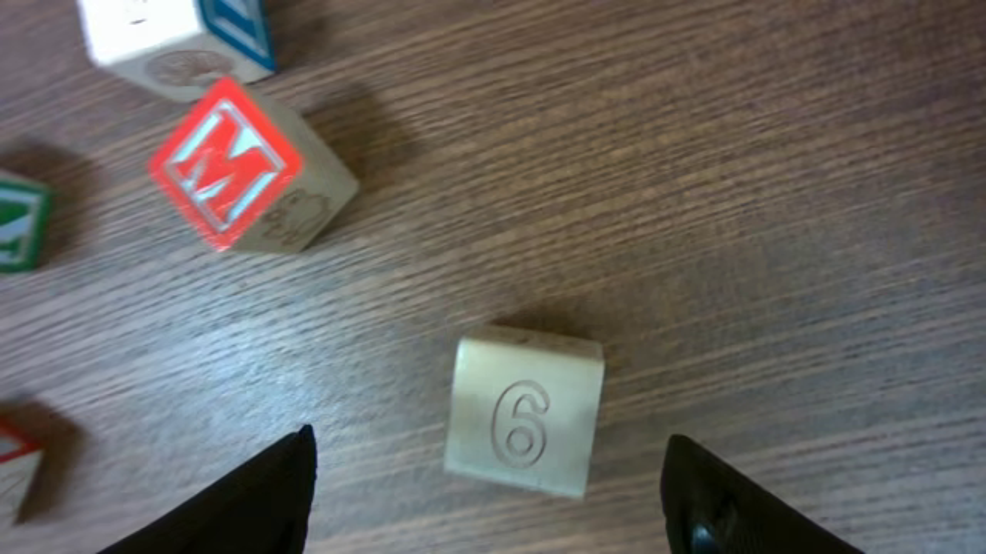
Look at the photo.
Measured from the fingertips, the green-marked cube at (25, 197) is 0.165 m away.
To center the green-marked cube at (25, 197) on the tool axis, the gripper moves 0.143 m left and 0.030 m up.
